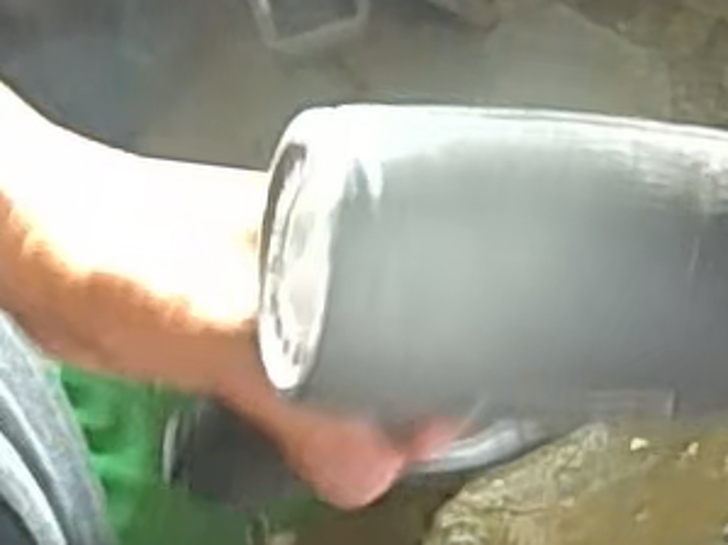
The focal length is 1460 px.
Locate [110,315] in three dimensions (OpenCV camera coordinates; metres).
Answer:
(-0.060, 0.010, 0.361)

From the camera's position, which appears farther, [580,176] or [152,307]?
[152,307]

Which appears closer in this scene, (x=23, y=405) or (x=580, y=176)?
(x=580, y=176)

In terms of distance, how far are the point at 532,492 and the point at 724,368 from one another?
109.1cm

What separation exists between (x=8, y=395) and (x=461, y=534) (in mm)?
912

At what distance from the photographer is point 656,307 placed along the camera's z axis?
324 millimetres

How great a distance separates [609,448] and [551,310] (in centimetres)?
107.6

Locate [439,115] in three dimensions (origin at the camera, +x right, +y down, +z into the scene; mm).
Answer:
(17, -35, 327)

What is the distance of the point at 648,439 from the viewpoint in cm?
137.0

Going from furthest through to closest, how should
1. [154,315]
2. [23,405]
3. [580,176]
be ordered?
[23,405]
[154,315]
[580,176]

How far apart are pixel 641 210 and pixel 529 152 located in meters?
0.028

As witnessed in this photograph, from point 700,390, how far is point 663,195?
4.6 cm

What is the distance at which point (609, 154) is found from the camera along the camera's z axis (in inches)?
12.76

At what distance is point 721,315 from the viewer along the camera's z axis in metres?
0.324

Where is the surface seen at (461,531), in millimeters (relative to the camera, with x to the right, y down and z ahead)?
(95, 251, 1409)

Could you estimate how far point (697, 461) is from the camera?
1.350m

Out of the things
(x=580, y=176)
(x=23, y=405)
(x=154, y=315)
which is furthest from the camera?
(x=23, y=405)

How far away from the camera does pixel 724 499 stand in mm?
1336

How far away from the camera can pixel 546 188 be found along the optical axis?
324 mm

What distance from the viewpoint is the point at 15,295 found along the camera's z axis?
0.375m

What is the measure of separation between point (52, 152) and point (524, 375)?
0.148 metres

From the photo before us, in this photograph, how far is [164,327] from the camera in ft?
1.168
